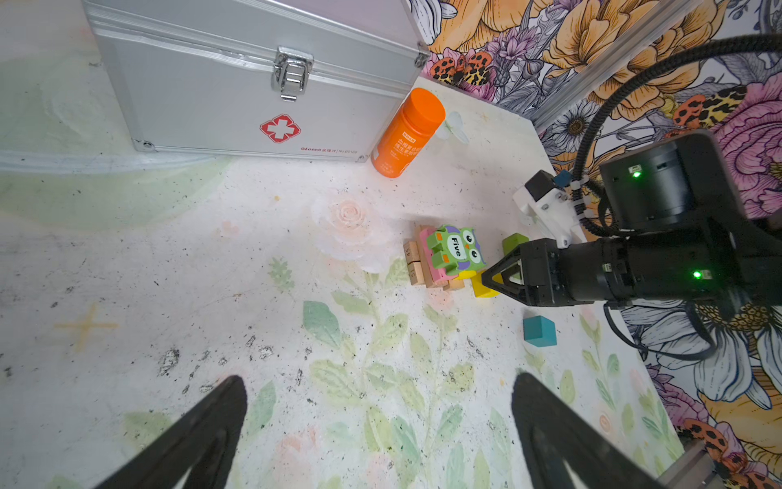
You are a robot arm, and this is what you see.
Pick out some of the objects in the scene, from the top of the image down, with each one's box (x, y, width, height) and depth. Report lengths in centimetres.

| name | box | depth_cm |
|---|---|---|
| silver metal case | [83, 0, 346, 161] | 24.1 |
| orange bottle | [371, 88, 75, 90] | 32.1 |
| green owl toy | [426, 225, 60, 55] | 31.8 |
| wooden block | [404, 241, 17, 23] | 34.8 |
| wooden block | [408, 262, 17, 24] | 34.1 |
| teal cube | [523, 316, 34, 31] | 38.3 |

